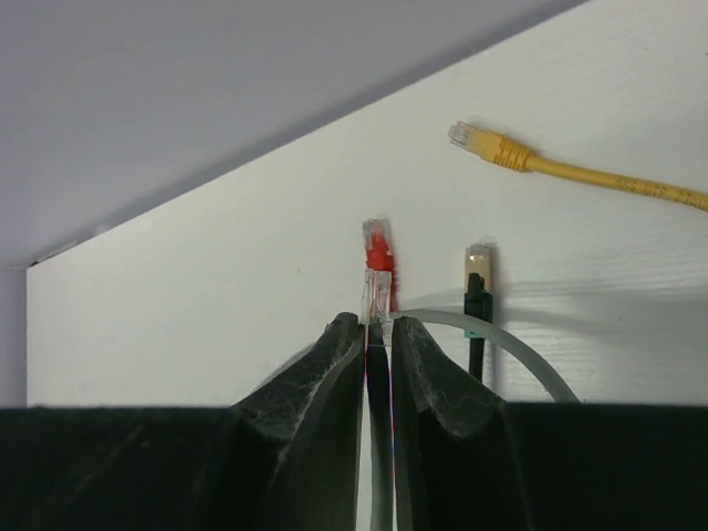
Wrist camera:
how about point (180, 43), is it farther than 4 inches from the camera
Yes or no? Yes
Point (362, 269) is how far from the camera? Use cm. 28.7 centimetres or so.
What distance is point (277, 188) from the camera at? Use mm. Close to 349 millimetres.
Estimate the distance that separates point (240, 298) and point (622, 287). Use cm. I get 27.2 centimetres.
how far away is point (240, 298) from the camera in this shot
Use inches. Depth: 14.8 inches.
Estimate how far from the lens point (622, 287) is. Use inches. 7.3 inches or so.
